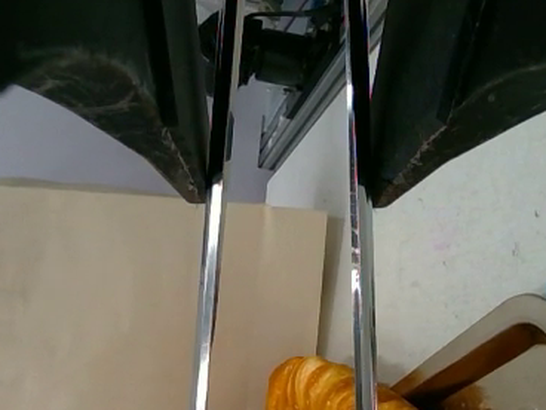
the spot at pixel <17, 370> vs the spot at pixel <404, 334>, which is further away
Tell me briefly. The spot at pixel <17, 370>.
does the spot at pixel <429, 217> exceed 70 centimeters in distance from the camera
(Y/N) N
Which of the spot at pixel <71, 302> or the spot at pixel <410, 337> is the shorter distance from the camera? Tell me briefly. The spot at pixel <410, 337> is closest.
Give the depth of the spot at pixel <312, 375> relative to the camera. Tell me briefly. It's 36.7 centimeters away.
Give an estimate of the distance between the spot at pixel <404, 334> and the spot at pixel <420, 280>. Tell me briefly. About 3.9 centimeters.
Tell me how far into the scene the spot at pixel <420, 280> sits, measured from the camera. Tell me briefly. About 35.3 centimeters.
